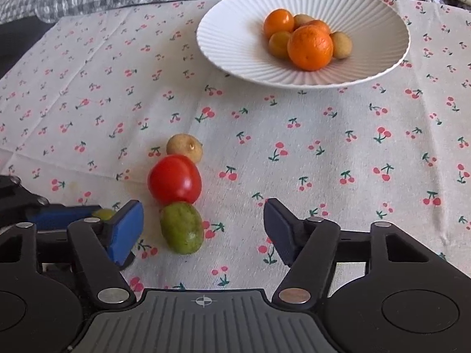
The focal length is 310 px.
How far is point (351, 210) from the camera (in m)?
0.18
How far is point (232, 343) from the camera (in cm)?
4.5
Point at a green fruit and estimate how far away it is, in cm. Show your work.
Pixel: (181, 227)
Edges: (178, 202), (186, 255)
Apparent size = sqrt((186 - 178)^2 + (255 - 202)^2) = 54 px
Real size: about 3.4 cm
Distance from the camera = focal length * real size / apparent size = 310 * 3.4 / 54 = 19.5 cm
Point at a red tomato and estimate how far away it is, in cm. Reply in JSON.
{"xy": [175, 178], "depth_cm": 20.3}
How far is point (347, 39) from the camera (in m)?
0.26
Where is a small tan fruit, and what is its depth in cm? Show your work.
Pixel: (184, 146)
Edges: (168, 140), (203, 153)
Apparent size = sqrt((203 - 168)^2 + (153 - 140)^2) = 37 px
Real size: about 2.8 cm
Distance from the camera = focal length * real size / apparent size = 310 * 2.8 / 37 = 23.5 cm
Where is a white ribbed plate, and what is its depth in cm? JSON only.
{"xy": [237, 51], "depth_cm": 29.3}
